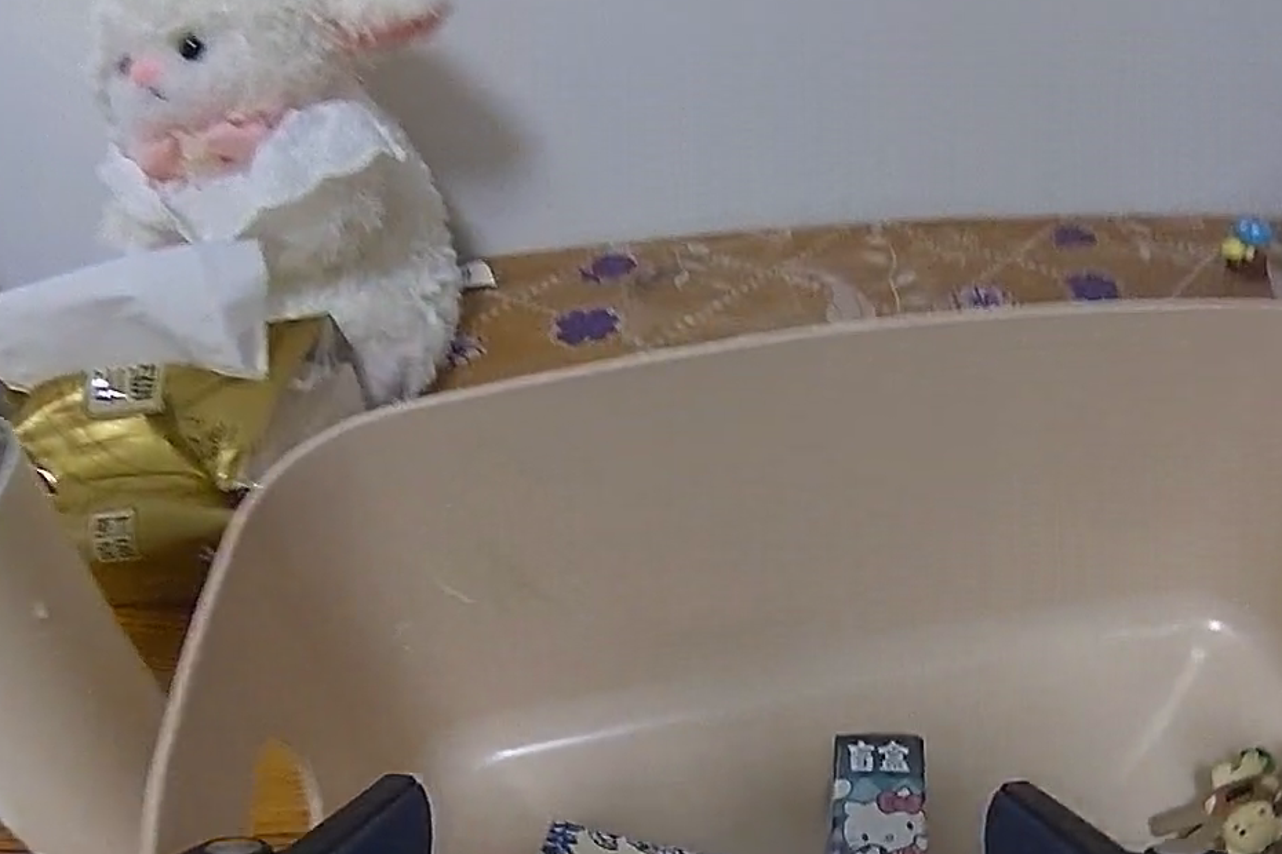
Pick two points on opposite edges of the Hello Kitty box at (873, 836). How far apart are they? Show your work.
Real span: about 2.5 cm
Opposite edges: (829, 836), (928, 836)
Span in pixels = 928 - 829 = 99 px
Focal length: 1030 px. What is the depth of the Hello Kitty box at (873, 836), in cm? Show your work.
Distance from the camera = focal length * real span / span in pixels = 1030 * 2.5 / 99 = 26.0 cm
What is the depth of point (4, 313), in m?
0.289
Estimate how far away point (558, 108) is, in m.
0.466
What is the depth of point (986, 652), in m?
0.303
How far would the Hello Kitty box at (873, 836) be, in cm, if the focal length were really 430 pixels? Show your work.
Distance from the camera = focal length * real span / span in pixels = 430 * 2.5 / 99 = 10.9 cm
